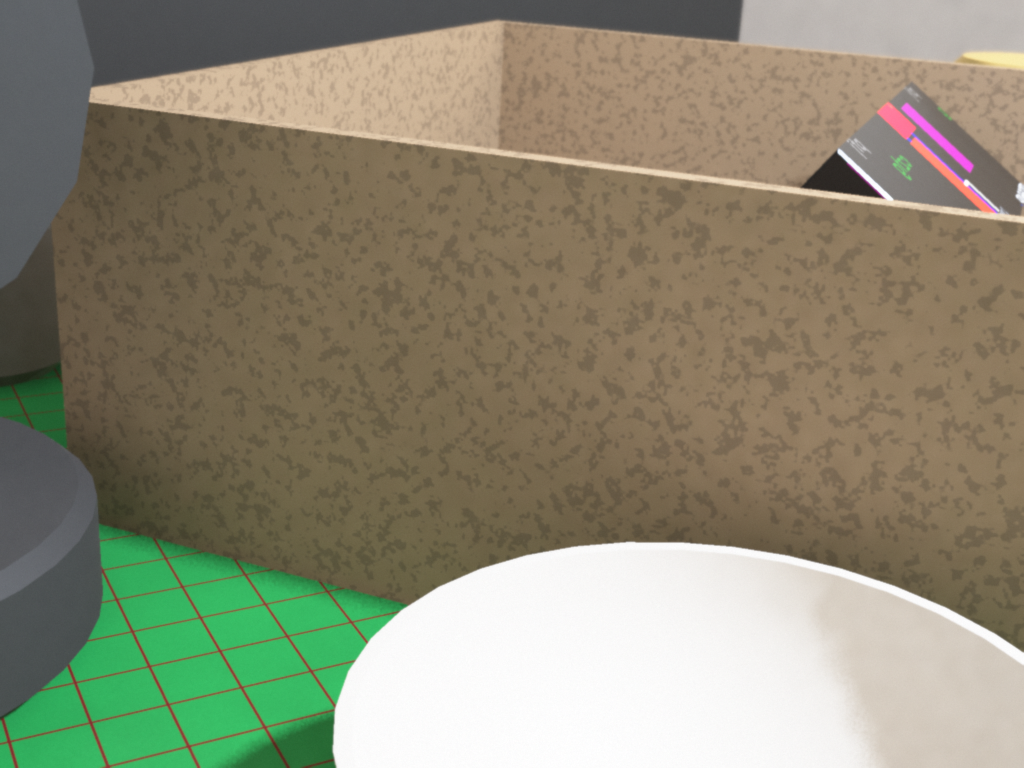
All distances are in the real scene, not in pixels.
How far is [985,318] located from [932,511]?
0.145 feet

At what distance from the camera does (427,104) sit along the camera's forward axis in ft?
1.756

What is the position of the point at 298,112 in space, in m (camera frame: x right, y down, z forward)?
(-0.072, -0.091, 0.444)

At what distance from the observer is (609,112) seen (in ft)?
1.928

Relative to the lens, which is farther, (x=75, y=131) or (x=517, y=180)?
(x=517, y=180)

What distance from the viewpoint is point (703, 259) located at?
0.935 ft

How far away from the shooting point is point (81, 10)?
0.753 meters

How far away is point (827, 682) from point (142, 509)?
7.70 inches

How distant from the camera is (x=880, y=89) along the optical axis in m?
0.541

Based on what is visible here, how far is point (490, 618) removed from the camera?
269mm

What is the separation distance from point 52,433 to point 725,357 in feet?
0.812

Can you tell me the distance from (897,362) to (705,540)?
62 mm

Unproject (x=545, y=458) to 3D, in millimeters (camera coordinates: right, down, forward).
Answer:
(8, 18, 315)

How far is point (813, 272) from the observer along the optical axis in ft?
0.908

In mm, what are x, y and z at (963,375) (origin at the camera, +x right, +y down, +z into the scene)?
(93, -2, 271)

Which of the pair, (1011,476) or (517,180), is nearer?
(1011,476)

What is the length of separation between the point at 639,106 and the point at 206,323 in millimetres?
296

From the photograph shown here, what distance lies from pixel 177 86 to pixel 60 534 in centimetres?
14.5

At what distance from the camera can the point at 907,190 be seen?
1.232 ft

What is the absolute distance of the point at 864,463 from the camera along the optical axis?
28.5 cm

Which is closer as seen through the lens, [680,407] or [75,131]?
[75,131]
